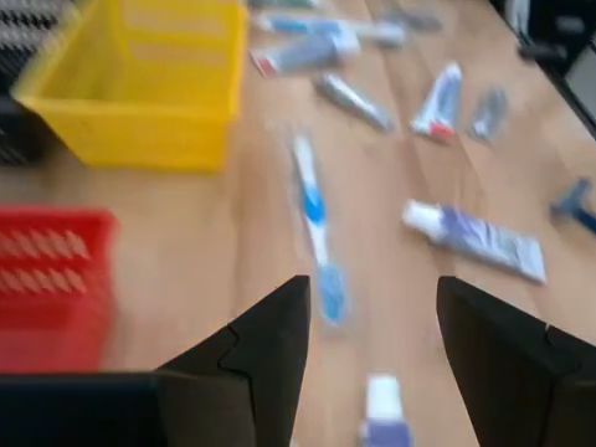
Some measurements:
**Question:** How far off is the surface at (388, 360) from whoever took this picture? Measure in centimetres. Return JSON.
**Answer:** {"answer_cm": 21}

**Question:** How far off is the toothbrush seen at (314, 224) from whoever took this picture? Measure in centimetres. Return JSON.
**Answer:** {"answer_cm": 26}

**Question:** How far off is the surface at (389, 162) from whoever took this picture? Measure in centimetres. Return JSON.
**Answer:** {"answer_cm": 31}

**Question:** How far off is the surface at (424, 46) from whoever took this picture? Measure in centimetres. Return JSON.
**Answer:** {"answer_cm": 44}

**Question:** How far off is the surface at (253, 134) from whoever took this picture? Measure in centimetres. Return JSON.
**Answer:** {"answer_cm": 32}

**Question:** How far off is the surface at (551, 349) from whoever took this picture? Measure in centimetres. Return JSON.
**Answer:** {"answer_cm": 6}

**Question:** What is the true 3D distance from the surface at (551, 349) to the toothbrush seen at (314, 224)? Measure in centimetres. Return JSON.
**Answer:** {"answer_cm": 20}

